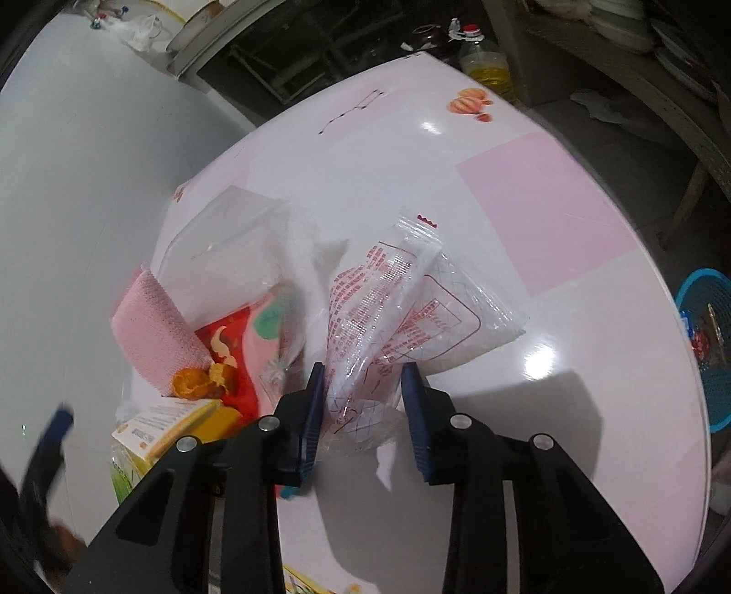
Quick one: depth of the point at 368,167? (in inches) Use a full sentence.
In camera coordinates, the point at 368,167 has a depth of 7.6 inches.

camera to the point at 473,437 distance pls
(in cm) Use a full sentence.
From the lens, the point at 473,437 is about 6.5 centimeters away.

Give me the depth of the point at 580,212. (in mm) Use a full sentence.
Along the camera's viewing axis, the point at 580,212 is 106 millimeters out.

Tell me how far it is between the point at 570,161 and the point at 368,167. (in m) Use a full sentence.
The direct distance between the point at 570,161 and the point at 368,167 works out to 0.141 meters.

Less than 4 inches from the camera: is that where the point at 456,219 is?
no

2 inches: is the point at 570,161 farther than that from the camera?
yes

